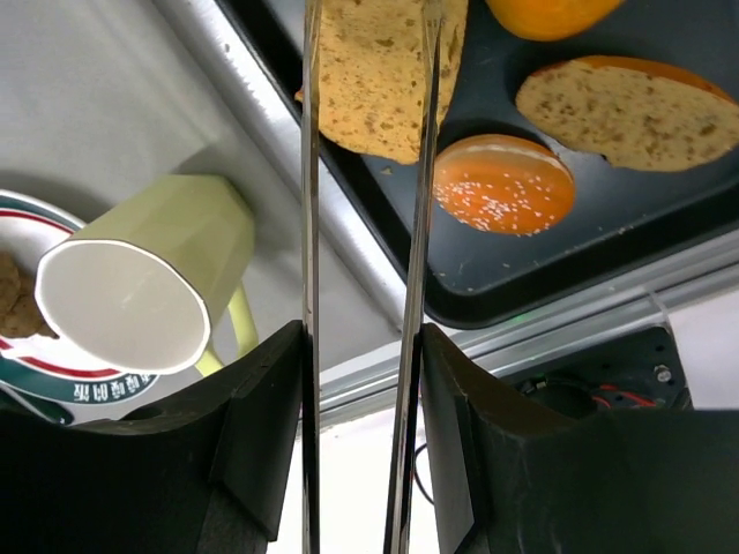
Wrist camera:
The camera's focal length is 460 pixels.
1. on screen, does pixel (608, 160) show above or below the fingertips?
Above
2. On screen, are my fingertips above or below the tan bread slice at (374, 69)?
Below
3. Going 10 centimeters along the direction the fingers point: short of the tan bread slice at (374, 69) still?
Yes
